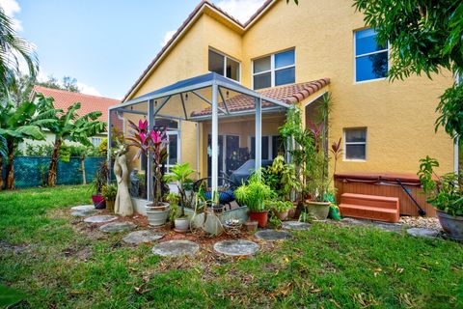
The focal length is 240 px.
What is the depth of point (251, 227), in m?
5.312
